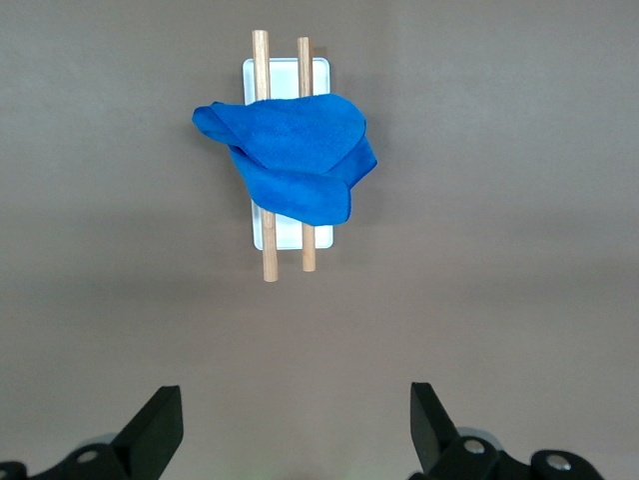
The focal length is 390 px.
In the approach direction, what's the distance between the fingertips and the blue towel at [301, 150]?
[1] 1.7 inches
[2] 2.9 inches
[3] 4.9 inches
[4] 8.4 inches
4
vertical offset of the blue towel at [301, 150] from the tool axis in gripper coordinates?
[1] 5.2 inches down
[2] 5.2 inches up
2
